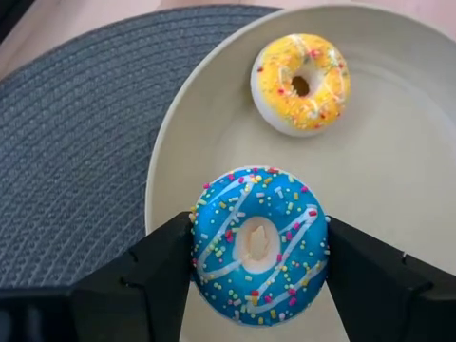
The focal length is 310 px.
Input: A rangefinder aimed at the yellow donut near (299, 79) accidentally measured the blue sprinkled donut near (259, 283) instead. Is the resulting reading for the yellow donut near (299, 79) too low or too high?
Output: Too low
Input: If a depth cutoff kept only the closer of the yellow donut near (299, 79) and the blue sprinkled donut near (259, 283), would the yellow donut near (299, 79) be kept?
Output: No
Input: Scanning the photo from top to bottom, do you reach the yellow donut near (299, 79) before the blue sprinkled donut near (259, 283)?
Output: Yes
